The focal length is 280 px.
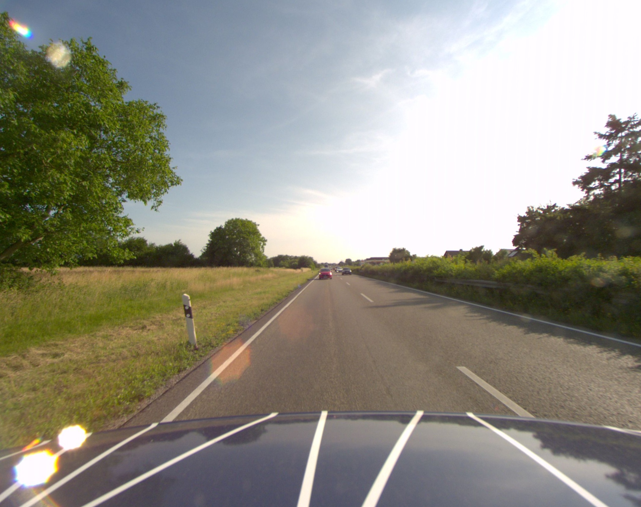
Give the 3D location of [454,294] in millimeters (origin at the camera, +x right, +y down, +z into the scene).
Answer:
(6454, 2003, 13413)

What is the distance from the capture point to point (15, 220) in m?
10.1

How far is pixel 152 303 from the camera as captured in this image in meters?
11.9

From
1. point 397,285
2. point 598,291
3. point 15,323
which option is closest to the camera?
point 598,291

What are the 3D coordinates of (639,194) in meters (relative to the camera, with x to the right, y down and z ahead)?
(27.31, -4.95, 24.09)

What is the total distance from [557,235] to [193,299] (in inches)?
1390

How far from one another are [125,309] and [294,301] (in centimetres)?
686

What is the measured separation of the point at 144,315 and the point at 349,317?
7.33 metres

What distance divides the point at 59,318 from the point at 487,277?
15673mm

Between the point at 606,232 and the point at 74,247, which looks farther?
the point at 606,232

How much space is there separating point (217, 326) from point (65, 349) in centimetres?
334

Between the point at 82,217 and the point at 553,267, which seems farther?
the point at 82,217

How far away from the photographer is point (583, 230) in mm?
31422

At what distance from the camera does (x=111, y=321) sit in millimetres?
9011

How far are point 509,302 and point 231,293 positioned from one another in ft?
50.0

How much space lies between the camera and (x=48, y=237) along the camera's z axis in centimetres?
1199

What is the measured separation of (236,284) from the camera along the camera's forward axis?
72.7ft

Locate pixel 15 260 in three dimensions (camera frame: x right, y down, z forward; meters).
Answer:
(-12.46, 0.32, 11.74)

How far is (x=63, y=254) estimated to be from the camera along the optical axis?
36.2ft

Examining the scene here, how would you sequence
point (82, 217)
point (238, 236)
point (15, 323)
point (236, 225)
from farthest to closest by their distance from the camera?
point (236, 225) → point (238, 236) → point (82, 217) → point (15, 323)

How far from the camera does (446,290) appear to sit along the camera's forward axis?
14.6 m

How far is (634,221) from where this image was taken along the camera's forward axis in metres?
23.6

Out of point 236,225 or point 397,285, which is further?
point 236,225
